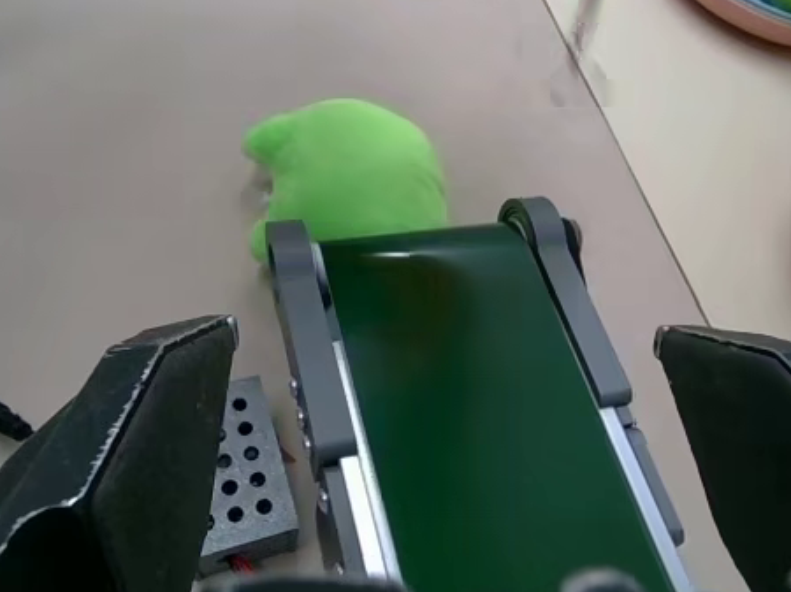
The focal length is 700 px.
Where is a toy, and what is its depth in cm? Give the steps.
Pixel: (352, 167)
Edge pixels: (273, 186), (435, 153)
Size in pixels = sqrt((435 - 273)^2 + (186 - 153)^2) = 165 px
Physical size: about 7.2 cm
Distance = focal length * physical size / size in pixels = 700 * 7.2 / 165 = 30.5 cm
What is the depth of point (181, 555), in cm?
7.6
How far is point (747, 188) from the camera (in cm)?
37.7
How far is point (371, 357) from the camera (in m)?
0.225
